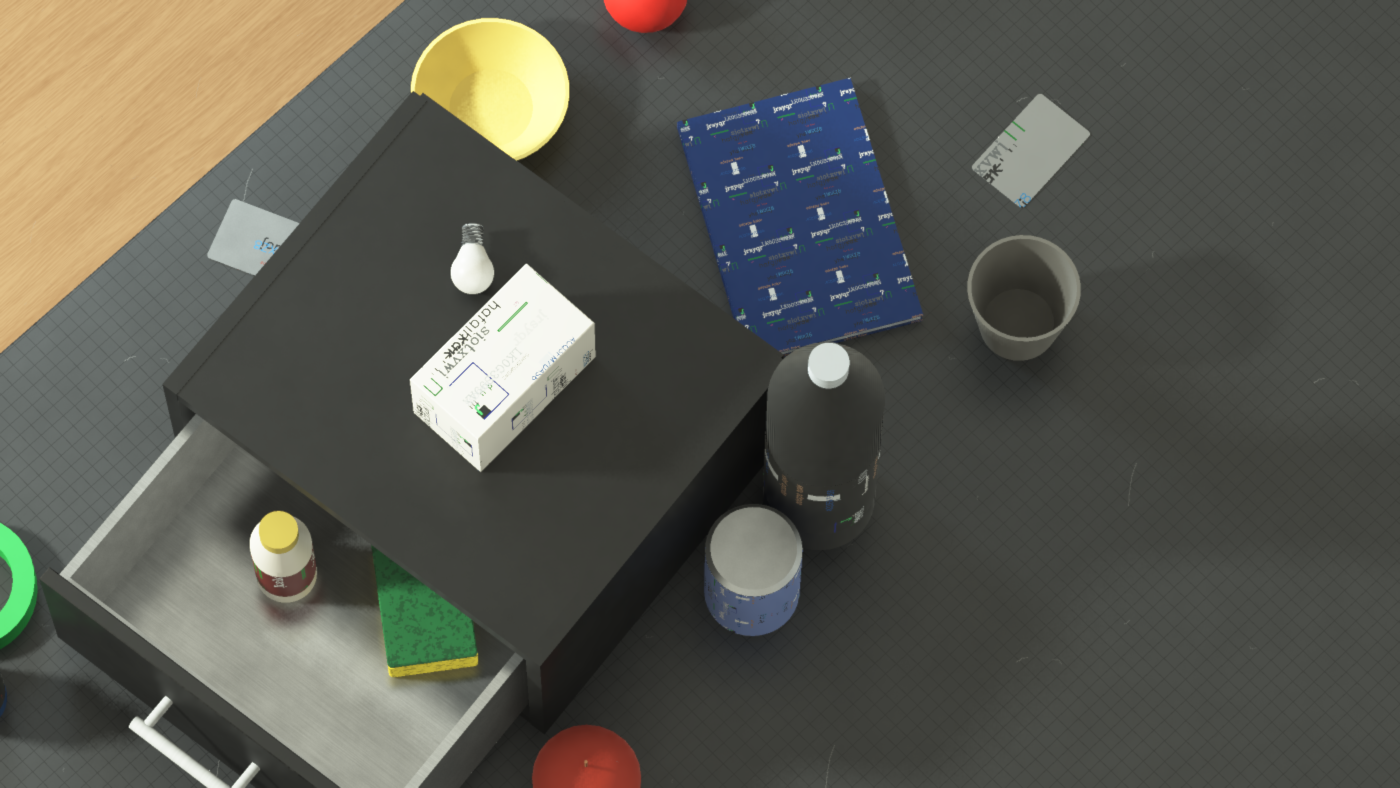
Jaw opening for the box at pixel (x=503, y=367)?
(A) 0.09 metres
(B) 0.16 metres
A
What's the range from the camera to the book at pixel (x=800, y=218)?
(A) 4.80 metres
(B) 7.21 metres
A
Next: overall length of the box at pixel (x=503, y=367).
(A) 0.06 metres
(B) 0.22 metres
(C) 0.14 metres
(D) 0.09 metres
C
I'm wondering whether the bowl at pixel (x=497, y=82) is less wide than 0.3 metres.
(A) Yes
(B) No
A
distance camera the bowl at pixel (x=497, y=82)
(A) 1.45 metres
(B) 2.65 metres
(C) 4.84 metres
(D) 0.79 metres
C
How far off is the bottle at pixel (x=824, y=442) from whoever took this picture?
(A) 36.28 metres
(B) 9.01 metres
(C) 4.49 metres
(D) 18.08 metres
C
